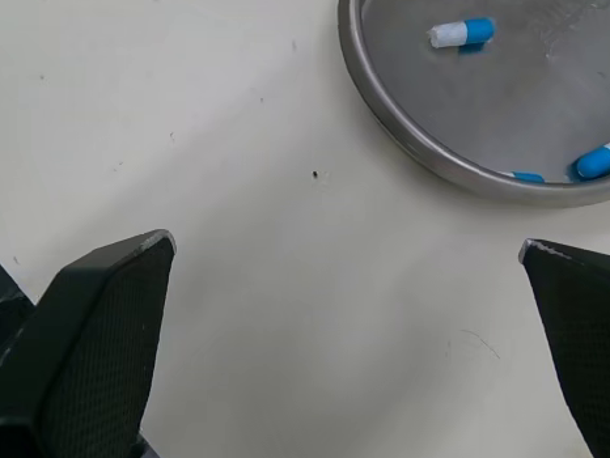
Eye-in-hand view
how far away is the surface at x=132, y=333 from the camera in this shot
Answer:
0.080 m.
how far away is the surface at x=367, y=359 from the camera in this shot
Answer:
0.152 m.
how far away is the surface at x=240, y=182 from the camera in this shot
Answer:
0.164 m.
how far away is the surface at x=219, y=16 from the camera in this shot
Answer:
0.174 m.
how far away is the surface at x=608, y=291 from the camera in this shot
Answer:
0.074 m.
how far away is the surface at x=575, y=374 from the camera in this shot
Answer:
0.084 m.
